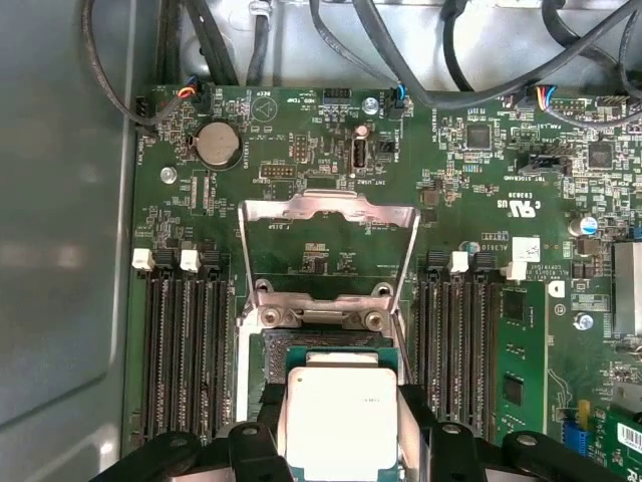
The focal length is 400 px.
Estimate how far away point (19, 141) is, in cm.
12.0
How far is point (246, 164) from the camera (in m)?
0.187
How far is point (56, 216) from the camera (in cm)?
13.8
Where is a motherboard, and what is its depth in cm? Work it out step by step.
Location: (514, 295)
Endpoints: (133, 263), (634, 289)
Size in the image = √((634 − 133)² + (289 − 263)²) = 502 px
Actual size ≈ 21.8 cm
Distance from the camera = focal length × actual size ÷ size in the image = 400 × 21.8 ÷ 502 = 17.4 cm
